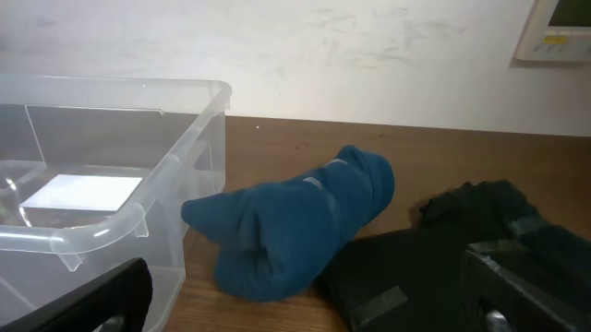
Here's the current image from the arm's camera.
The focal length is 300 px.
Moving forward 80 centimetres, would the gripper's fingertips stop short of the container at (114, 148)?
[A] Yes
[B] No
B
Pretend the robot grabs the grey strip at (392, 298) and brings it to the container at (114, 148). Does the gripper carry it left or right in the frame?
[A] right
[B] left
B
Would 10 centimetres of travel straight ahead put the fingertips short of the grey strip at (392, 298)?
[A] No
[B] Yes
A
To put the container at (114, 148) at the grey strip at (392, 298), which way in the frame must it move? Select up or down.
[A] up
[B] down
B
